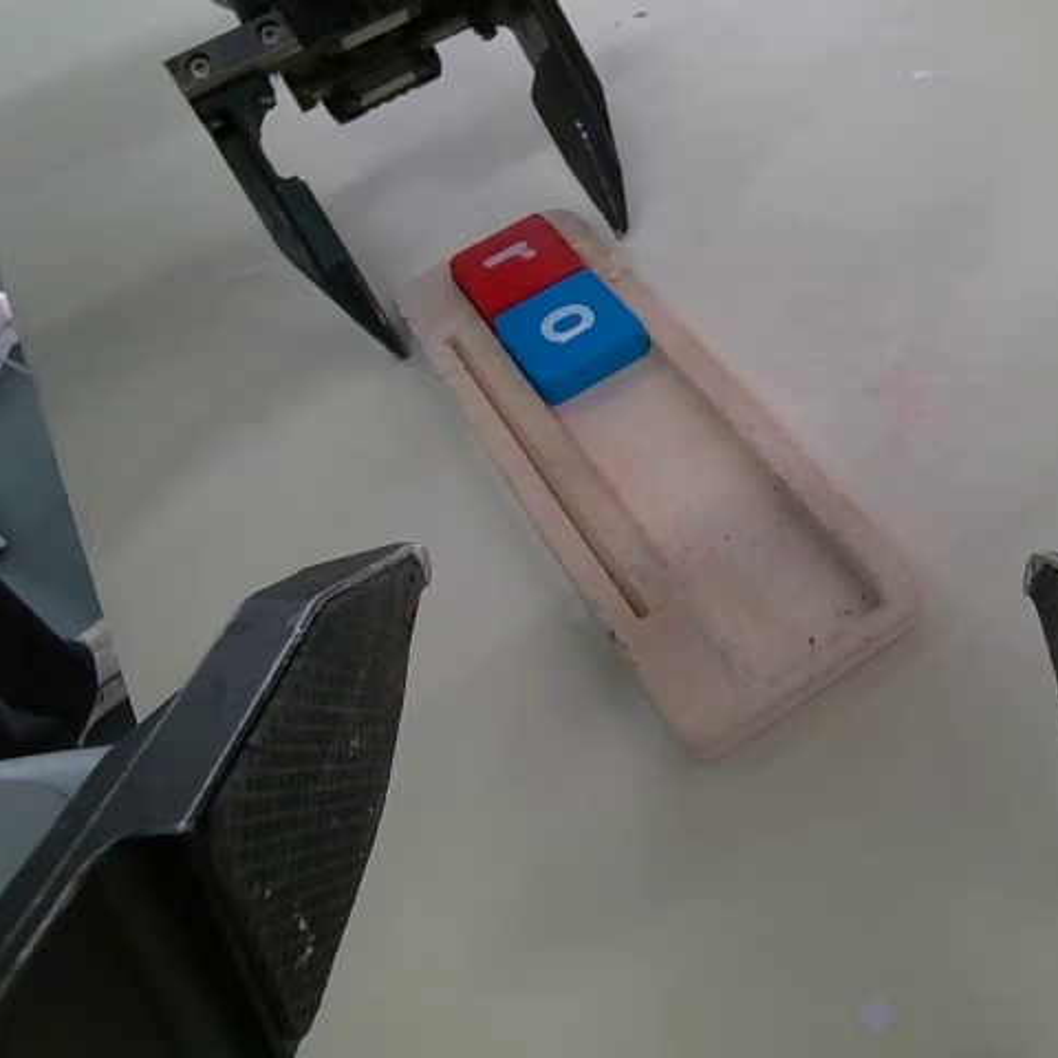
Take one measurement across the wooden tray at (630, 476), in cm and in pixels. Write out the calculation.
Physical span ≈ 5.9 cm
Edges: (542, 535), (750, 396)
Span in the image = √((750 − 542)² + (535 − 396)²) = 250 px
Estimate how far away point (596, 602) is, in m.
0.190
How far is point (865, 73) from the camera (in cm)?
27.5
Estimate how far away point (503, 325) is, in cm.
23.3
